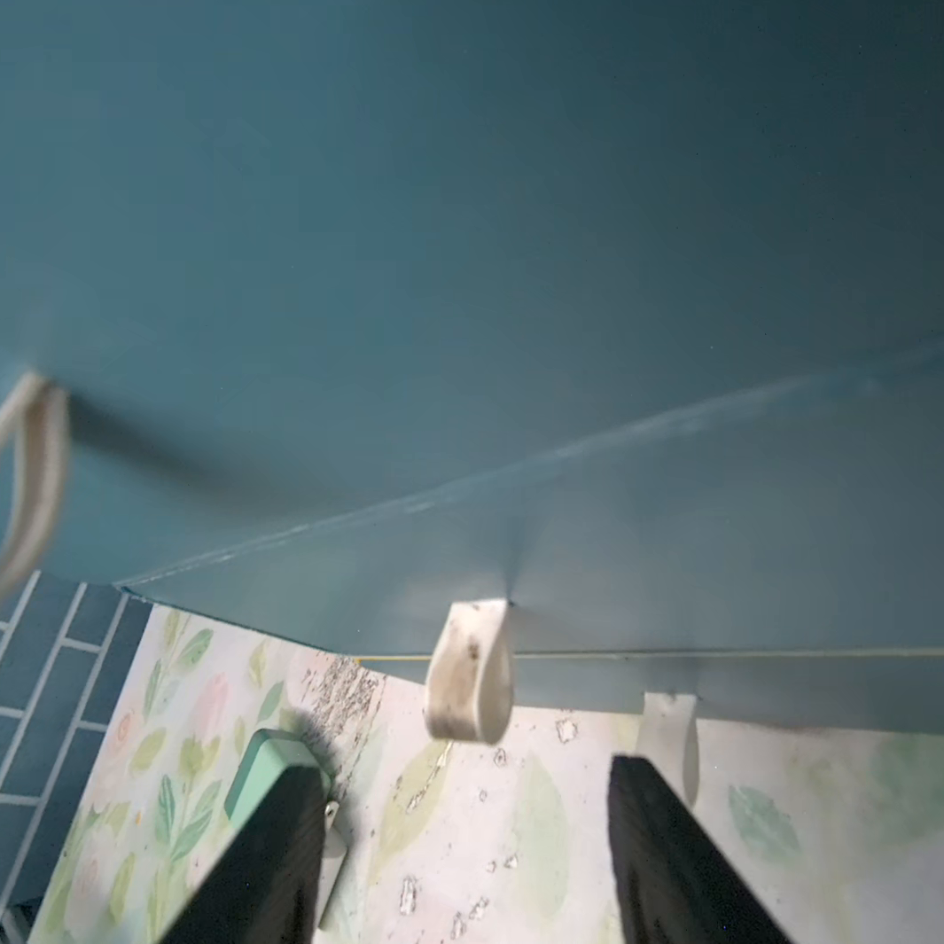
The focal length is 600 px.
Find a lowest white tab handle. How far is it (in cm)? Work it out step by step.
Position in the image: (467, 691)
Opposite edges: (428, 671), (512, 671)
Size in the image = 512 - 428 = 84 px
True size ≈ 1.5 cm
Distance = focal length · true size / size in the image = 600 · 1.5 / 84 = 10.7 cm
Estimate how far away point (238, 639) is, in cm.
41.5
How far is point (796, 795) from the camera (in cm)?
15.7
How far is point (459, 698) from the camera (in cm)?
10.0
